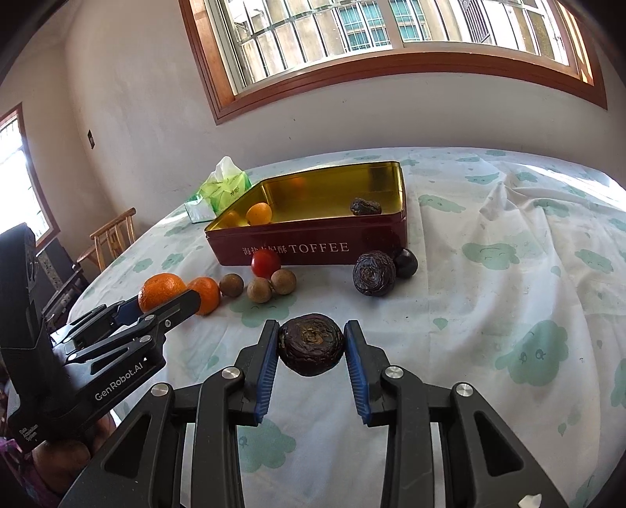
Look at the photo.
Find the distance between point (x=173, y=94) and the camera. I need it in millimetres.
813 mm.

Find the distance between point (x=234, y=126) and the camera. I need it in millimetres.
834 mm.

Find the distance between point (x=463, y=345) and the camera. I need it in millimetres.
133 mm.

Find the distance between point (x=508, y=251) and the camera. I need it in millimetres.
182 mm.

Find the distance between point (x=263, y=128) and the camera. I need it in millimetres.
797 mm.

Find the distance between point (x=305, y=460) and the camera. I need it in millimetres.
104 mm.

